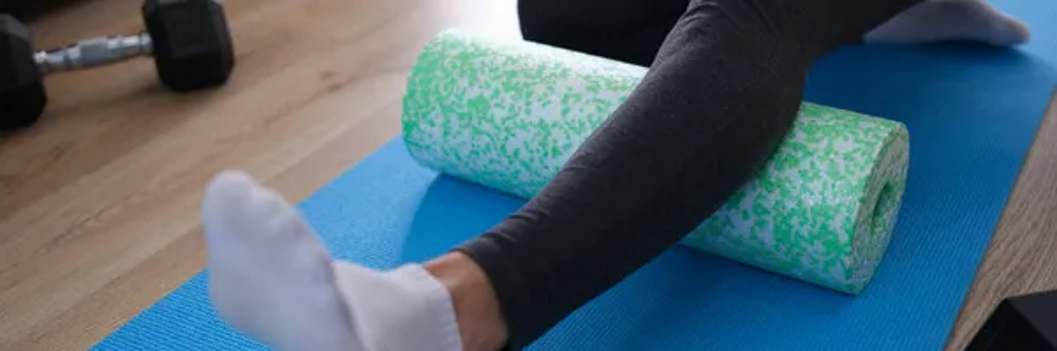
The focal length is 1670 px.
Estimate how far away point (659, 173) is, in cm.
119.6
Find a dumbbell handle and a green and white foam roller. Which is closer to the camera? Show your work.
Dumbbell handle: at (94, 53), depth: about 170.6 cm
Green and white foam roller: at (576, 94), depth: about 140.6 cm
Depths: 140.6 < 170.6
Answer: green and white foam roller
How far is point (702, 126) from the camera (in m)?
1.230
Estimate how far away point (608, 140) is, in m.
1.197
